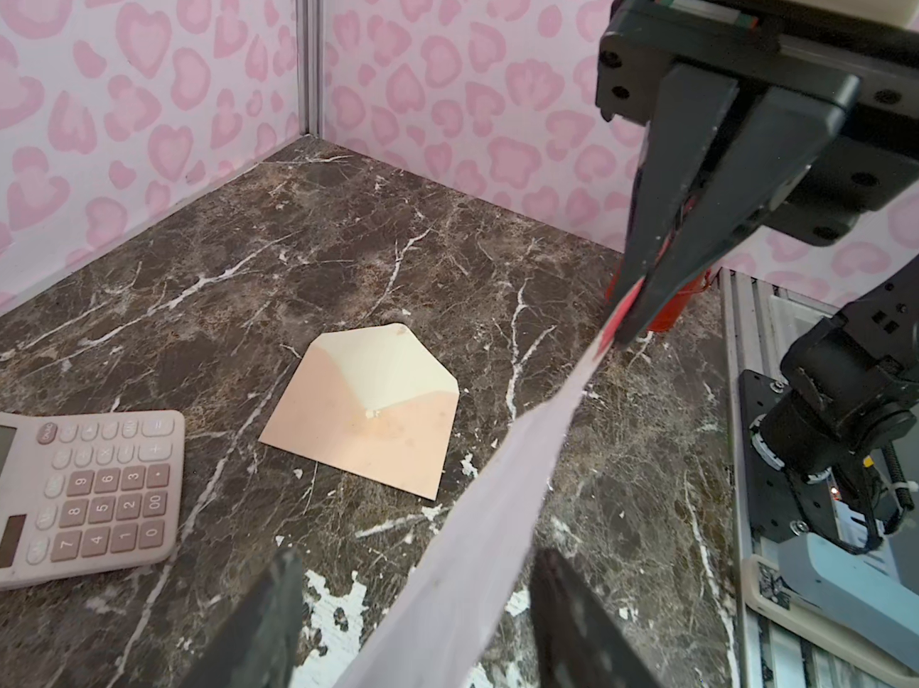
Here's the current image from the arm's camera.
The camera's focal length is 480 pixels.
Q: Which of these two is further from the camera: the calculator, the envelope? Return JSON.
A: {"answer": "envelope"}
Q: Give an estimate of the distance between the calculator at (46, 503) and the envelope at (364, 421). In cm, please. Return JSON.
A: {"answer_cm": 24.0}
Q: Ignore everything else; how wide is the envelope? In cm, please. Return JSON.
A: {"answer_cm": 16.1}
